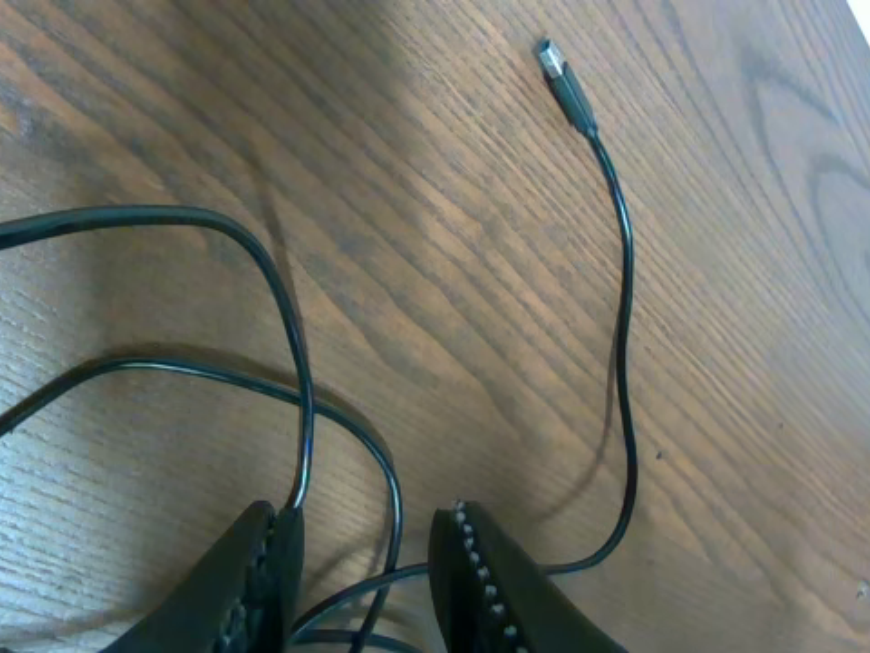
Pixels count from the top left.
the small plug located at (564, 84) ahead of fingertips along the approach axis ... 204 mm
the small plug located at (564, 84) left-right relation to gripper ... right
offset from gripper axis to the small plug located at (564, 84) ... 84 mm right, 55 mm up
